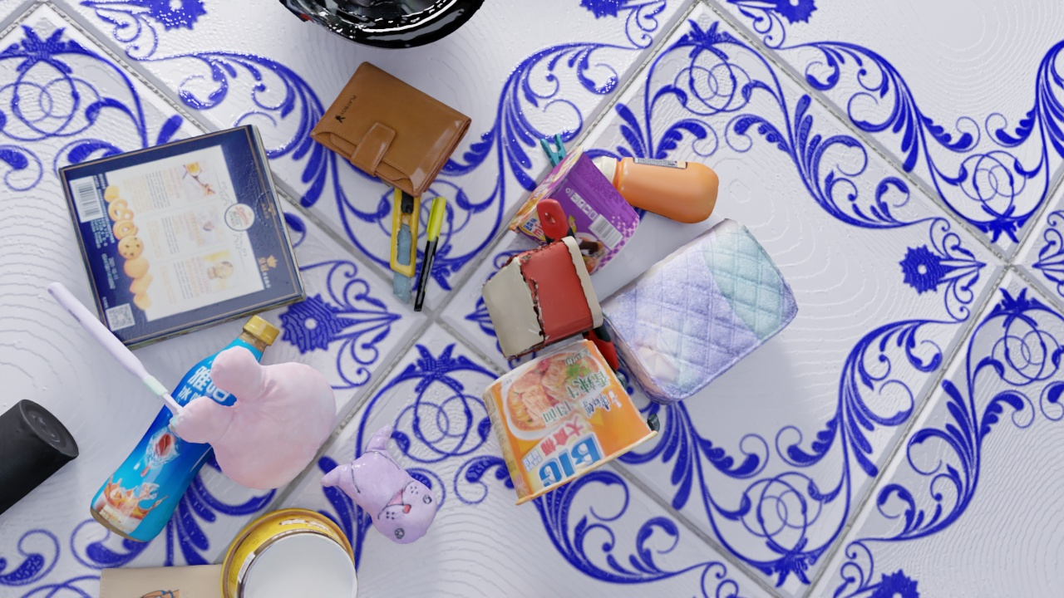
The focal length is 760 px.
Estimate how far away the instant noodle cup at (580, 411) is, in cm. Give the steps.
Endpoints: (517, 503), (656, 432)
Actual size: about 15.0 cm
Size in the image = sqrt((656 - 517)^2 + (503 - 432)^2) = 156 px
Distance = focal length * actual size / size in the image = 760 * 15.0 / 156 = 73.1 cm
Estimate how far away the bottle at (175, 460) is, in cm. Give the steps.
Endpoints: (269, 322), (112, 532)
Actual size: about 24.1 cm
Size in the image = sqrt((269 - 112)^2 + (532 - 322)^2) = 262 px
Distance = focal length * actual size / size in the image = 760 * 24.1 / 262 = 69.9 cm
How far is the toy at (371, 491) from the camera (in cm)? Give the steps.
Endpoints: (357, 457), (423, 536)
Actual size: about 9.9 cm
Size in the image = sqrt((423 - 357)^2 + (536 - 457)^2) = 103 px
Distance = focal length * actual size / size in the image = 760 * 9.9 / 103 = 73.0 cm
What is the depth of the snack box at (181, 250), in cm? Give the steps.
Endpoints: (81, 256), (279, 200)
Actual size: about 19.7 cm
Size in the image = sqrt((279 - 81)^2 + (256 - 200)^2) = 206 px
Distance = focal length * actual size / size in the image = 760 * 19.7 / 206 = 72.7 cm
